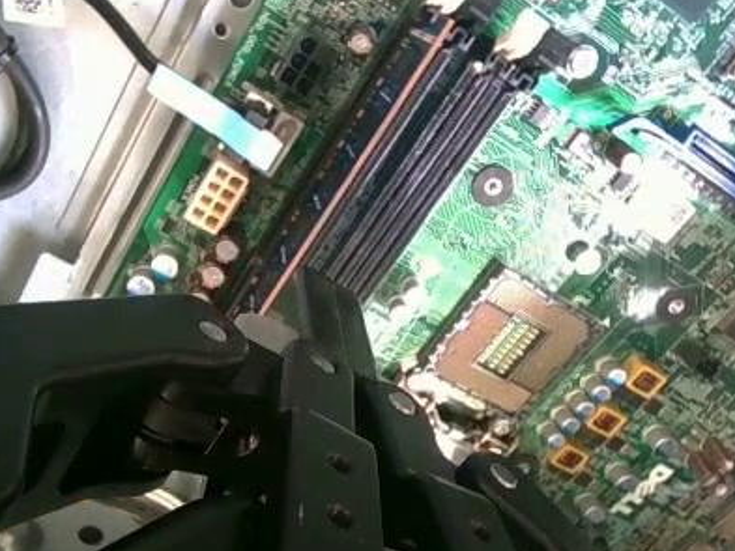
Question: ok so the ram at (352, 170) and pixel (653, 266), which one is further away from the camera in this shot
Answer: Pixel (653, 266).

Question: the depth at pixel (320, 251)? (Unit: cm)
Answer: Approx. 21.5 centimeters.

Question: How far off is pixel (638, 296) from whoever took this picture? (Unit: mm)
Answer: Approx. 239 millimeters.

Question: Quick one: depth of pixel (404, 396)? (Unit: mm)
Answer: Approx. 127 millimeters.

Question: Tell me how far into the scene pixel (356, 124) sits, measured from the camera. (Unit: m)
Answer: Approx. 0.186 meters.

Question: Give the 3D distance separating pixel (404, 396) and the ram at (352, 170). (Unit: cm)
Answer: Approx. 6.6 centimeters.

